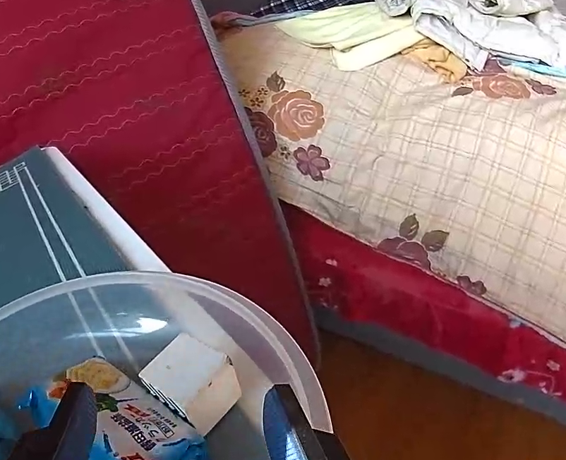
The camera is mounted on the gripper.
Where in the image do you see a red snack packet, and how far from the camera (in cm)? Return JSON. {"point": null, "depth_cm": null}
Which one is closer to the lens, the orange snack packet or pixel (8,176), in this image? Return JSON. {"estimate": null}
